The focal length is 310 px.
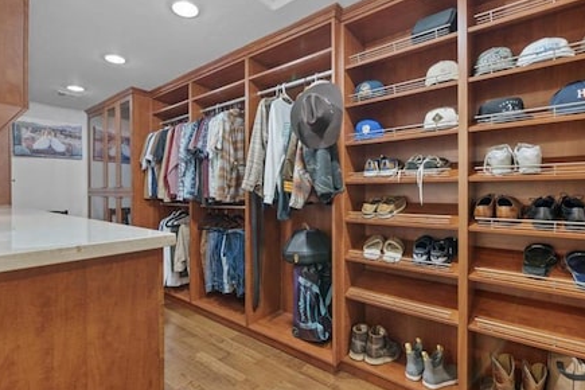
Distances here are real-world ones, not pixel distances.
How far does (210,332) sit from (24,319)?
186cm

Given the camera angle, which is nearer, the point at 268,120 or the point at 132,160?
the point at 268,120

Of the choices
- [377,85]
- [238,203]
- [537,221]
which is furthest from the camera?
[238,203]

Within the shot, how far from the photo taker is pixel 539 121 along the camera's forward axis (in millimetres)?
1357

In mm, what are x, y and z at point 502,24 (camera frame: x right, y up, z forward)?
(945, 779, 1506)

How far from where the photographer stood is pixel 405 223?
1.68 m

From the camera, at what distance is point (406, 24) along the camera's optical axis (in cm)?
190

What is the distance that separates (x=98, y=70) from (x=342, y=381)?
120 inches

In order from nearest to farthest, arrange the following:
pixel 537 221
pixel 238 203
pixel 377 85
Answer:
pixel 537 221 → pixel 377 85 → pixel 238 203

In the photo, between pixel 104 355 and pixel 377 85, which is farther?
pixel 377 85

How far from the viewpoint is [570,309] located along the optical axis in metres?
1.51

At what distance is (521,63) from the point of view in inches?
56.5

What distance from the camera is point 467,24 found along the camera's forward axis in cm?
151

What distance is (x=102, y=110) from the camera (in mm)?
3483

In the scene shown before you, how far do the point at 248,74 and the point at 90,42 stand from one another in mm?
1152

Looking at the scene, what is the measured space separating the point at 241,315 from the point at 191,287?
60 cm

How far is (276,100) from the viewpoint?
2.08 meters

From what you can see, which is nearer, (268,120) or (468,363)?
(468,363)

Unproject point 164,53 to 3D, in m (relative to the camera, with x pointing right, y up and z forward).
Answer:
(-0.99, 1.09, 2.27)

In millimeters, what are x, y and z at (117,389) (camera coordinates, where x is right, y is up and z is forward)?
(-453, -499, 751)

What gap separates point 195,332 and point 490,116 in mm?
2295

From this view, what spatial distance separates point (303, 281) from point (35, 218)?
1.50 metres

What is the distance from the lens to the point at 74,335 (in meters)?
0.68
